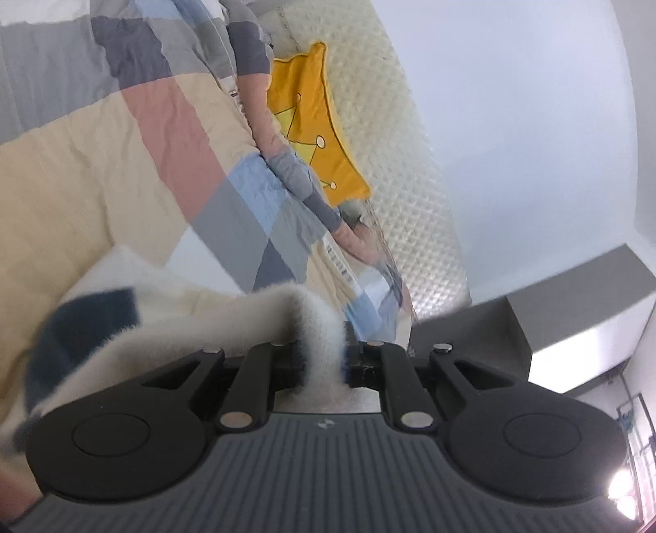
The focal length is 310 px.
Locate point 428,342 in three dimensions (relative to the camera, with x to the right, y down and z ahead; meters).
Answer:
(0.680, 0.566, 1.938)

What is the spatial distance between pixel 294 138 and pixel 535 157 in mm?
1258

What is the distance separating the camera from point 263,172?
788 mm

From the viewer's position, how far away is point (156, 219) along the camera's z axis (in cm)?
38.0

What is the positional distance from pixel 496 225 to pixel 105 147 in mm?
1731

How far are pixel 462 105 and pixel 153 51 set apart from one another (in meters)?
1.279

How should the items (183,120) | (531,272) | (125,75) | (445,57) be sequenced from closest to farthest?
(125,75)
(183,120)
(445,57)
(531,272)

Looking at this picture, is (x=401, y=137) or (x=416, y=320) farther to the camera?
(x=416, y=320)

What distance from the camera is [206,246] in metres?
0.474

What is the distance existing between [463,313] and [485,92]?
4.274ft

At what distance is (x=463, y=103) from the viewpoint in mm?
1194

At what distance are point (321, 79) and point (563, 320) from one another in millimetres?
1740

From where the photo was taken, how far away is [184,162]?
471mm

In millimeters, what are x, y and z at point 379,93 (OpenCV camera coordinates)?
(214, -678, 1121)

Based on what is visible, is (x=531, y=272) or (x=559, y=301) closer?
(x=559, y=301)

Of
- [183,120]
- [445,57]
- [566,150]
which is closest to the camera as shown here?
[183,120]

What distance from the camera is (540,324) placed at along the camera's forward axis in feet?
4.622

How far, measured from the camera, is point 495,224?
4.978 feet

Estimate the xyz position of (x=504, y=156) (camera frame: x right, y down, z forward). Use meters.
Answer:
(0.894, -0.518, 1.311)

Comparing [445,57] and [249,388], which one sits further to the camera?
[445,57]

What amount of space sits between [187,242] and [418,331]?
5.646ft

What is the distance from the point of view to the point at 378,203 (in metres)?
1.374

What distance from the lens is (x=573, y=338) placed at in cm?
125.9
